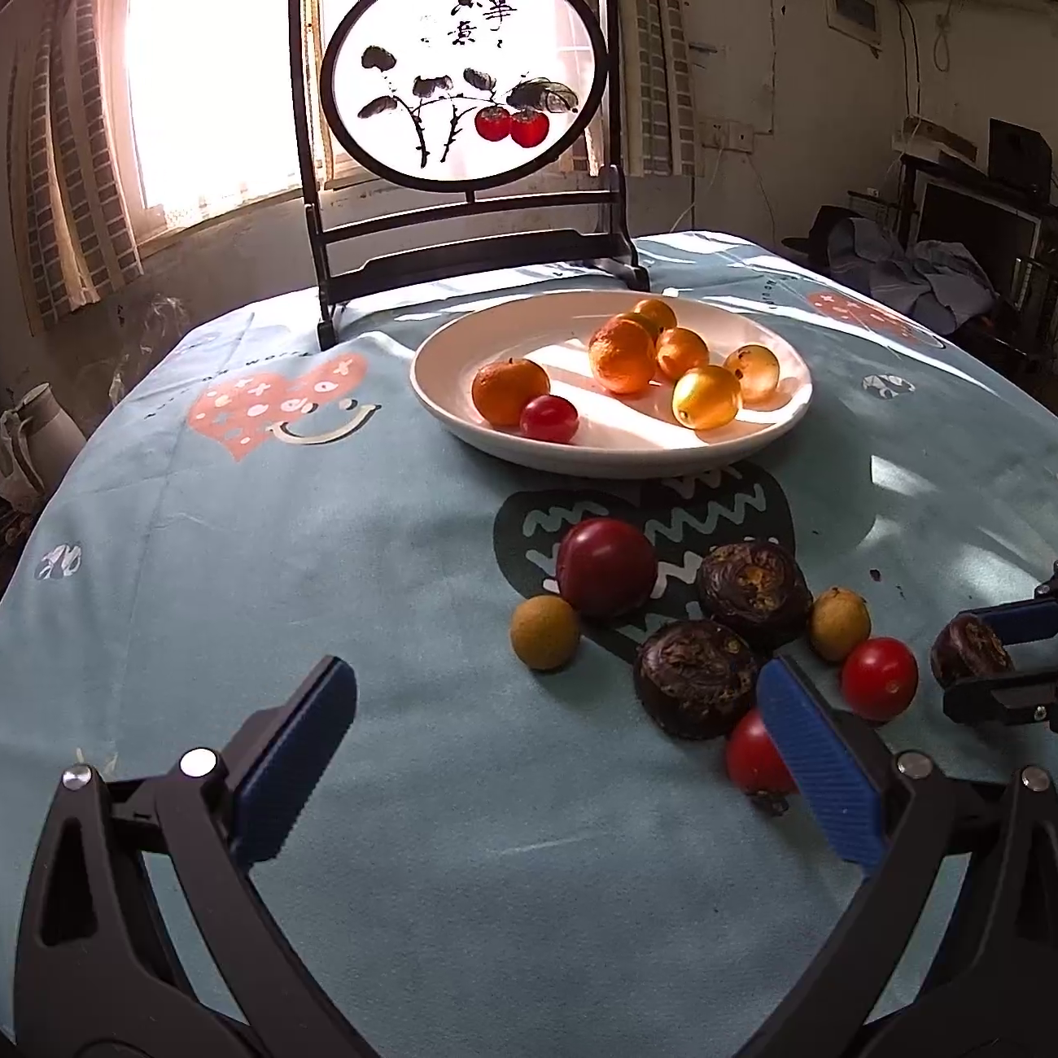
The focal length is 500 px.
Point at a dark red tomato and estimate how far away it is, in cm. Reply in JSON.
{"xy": [606, 567], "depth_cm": 17.5}
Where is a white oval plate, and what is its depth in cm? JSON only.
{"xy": [634, 427], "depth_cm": 28.2}
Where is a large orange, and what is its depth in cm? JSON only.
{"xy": [503, 387], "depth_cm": 26.6}
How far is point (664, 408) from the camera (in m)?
0.297
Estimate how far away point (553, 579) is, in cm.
21.2
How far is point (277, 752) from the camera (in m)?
0.071
